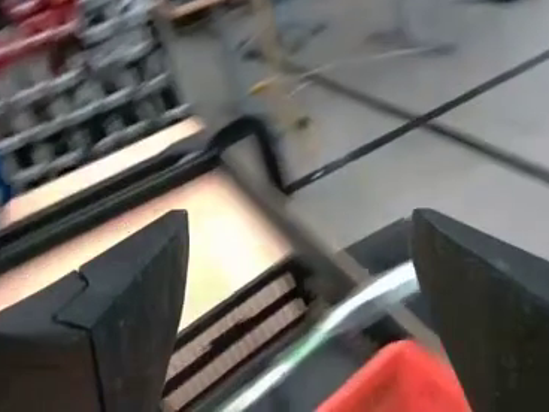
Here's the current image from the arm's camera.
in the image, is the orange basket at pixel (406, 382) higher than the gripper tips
no
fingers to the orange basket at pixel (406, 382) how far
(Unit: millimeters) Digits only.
203
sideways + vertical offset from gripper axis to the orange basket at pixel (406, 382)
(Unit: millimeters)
right by 74; down by 158
